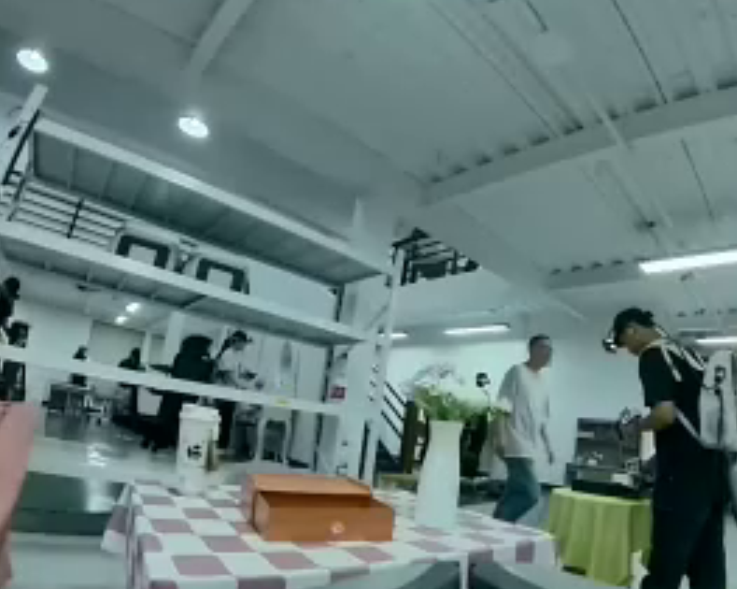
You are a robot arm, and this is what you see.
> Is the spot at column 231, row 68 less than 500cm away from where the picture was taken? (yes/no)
Yes.
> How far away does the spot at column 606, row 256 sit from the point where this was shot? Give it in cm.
Seen from the camera, the spot at column 606, row 256 lies at a depth of 385.1cm.
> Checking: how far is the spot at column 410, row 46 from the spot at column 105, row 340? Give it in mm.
The direct distance between the spot at column 410, row 46 and the spot at column 105, row 340 works out to 6738mm.
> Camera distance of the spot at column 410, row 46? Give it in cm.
Measured from the camera, the spot at column 410, row 46 is 219.6cm away.
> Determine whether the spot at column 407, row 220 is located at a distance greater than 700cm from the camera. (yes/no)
No.
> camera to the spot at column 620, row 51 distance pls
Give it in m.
The spot at column 620, row 51 sits 1.818m from the camera.
